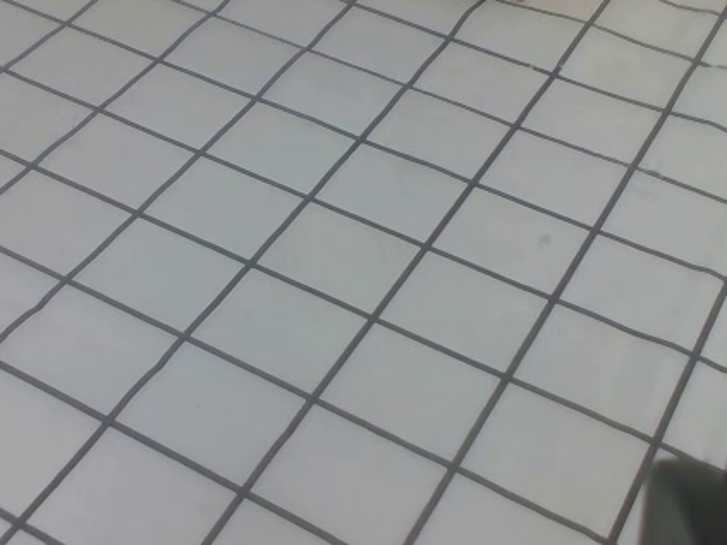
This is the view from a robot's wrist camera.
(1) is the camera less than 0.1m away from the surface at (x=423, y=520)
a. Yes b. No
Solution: b
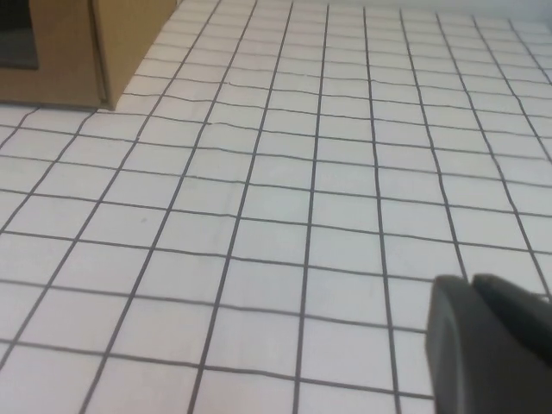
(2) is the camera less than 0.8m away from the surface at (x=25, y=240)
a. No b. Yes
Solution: b
